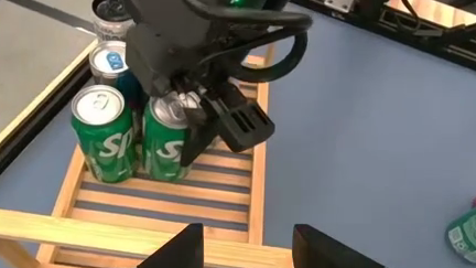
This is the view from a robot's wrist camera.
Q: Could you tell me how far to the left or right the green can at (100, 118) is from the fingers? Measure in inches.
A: 5.2 to the left
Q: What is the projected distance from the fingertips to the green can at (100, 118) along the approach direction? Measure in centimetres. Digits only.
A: 27.2
